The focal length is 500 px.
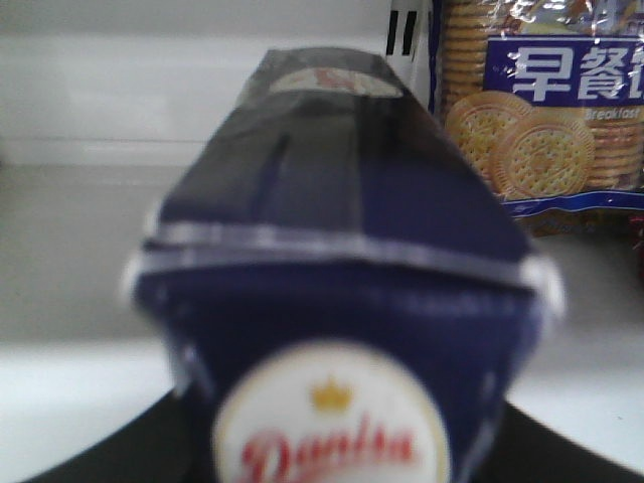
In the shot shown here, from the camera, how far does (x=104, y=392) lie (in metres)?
0.199

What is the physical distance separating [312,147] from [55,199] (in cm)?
29.8

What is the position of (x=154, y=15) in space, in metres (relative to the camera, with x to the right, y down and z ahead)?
(-0.105, -0.131, 0.314)

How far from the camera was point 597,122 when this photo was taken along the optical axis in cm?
25.7

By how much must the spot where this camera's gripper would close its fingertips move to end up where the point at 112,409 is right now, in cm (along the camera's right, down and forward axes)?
(-8.1, 4.1, 7.3)

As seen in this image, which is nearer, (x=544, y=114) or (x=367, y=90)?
(x=367, y=90)

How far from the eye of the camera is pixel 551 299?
0.243 m

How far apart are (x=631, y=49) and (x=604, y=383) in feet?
0.529

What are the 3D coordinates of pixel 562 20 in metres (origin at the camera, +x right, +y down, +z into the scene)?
(0.115, -0.098, 0.240)

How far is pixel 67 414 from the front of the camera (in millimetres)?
190

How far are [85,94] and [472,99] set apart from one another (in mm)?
250

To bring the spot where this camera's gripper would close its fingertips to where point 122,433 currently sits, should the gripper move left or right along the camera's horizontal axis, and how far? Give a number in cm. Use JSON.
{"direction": "left", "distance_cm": 2.8}

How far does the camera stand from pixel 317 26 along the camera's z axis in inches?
12.78

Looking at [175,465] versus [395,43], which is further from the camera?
[395,43]

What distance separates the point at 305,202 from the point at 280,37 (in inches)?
11.48

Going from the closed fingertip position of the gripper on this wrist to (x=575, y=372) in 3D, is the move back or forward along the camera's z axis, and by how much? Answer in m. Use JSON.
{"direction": "forward", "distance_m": 0.090}

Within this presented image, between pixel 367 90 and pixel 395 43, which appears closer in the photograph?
pixel 367 90

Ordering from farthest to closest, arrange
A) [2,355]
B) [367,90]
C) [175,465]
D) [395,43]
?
[395,43], [2,355], [367,90], [175,465]

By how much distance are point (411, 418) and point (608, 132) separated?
0.253 metres

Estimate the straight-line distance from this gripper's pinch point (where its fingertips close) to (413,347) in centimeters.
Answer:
5.8

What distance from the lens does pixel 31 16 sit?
31.0cm

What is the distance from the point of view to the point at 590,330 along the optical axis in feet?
0.761

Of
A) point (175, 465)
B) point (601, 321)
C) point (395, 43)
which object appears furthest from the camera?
point (395, 43)

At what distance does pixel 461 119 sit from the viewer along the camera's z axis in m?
0.269

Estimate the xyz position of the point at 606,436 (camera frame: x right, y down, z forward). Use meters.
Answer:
(0.104, 0.078, 0.184)

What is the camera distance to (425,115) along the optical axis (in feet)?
0.311

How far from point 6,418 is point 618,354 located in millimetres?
250
